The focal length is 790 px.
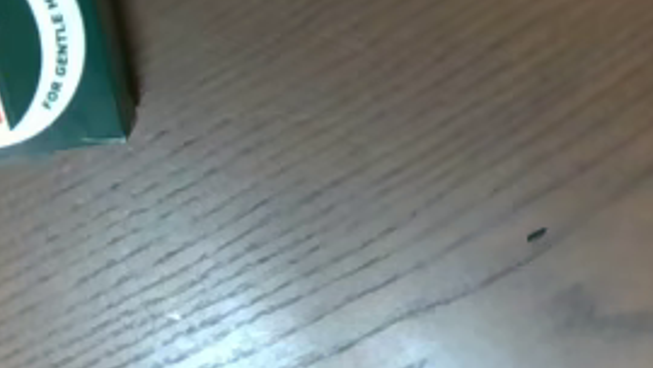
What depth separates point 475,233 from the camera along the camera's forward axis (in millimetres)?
245

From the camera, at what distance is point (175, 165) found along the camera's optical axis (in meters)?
0.228

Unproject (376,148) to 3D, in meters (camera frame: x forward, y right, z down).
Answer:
(0.232, 0.015, -0.011)

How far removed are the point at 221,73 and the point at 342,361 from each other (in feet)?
0.337

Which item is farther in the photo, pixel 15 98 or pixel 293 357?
pixel 293 357

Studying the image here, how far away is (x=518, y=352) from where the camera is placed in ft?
0.865

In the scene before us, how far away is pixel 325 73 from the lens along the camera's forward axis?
0.729 ft

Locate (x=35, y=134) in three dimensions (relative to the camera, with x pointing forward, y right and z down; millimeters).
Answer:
(193, -71, -12)

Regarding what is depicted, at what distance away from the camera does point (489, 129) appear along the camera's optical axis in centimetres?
23.3

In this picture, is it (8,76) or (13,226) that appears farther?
(13,226)

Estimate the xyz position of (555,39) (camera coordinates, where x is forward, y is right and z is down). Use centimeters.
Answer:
(22.4, 6.7, -4.2)

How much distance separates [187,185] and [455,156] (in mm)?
80

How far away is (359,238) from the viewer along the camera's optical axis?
0.795 ft

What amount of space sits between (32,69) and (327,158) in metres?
0.085

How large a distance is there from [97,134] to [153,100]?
1.17 inches

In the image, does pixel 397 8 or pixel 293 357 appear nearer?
pixel 397 8

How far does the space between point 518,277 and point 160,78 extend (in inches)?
5.03

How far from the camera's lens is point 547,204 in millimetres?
244

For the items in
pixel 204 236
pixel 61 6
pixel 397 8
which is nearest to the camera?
pixel 61 6

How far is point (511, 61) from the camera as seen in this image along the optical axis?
0.741ft

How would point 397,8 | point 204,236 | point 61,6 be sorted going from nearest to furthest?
point 61,6 → point 397,8 → point 204,236

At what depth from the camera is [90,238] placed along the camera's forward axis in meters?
0.234
